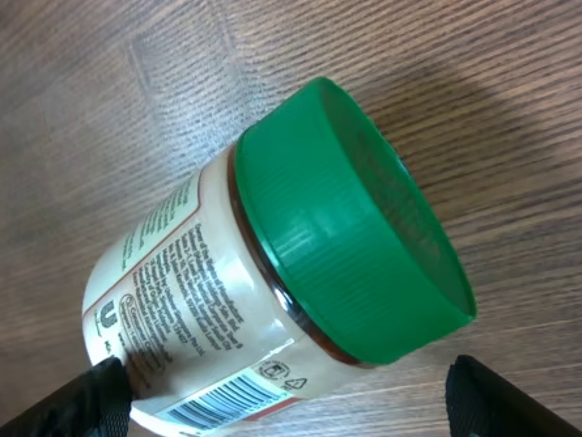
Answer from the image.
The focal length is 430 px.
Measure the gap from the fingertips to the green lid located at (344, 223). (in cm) 4.3 centimeters
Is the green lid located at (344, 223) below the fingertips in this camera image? No
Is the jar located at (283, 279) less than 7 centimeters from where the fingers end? Yes
